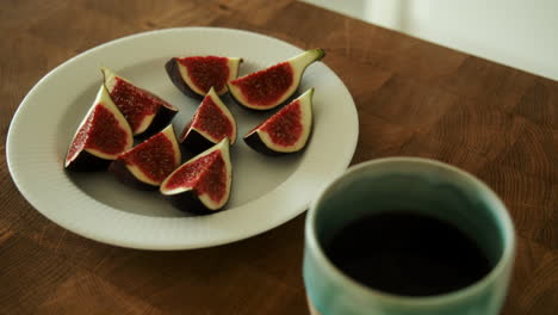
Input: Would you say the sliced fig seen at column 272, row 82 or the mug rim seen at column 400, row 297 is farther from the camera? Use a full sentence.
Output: Of the sliced fig seen at column 272, row 82 and the mug rim seen at column 400, row 297, the camera is farther from the sliced fig.
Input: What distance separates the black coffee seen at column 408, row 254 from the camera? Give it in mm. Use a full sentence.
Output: In this image, the depth of the black coffee seen at column 408, row 254 is roughly 412mm.
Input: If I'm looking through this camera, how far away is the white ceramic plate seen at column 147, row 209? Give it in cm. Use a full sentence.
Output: Relative to the camera, the white ceramic plate seen at column 147, row 209 sits at a depth of 53.4cm.
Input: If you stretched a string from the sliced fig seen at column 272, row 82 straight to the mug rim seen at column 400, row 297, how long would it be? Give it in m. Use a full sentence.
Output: Going straight from the sliced fig seen at column 272, row 82 to the mug rim seen at column 400, row 297 covers 0.258m.
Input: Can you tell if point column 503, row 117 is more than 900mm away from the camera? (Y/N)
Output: N
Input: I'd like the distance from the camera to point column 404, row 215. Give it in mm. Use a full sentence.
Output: The camera sees point column 404, row 215 at a depth of 420mm.
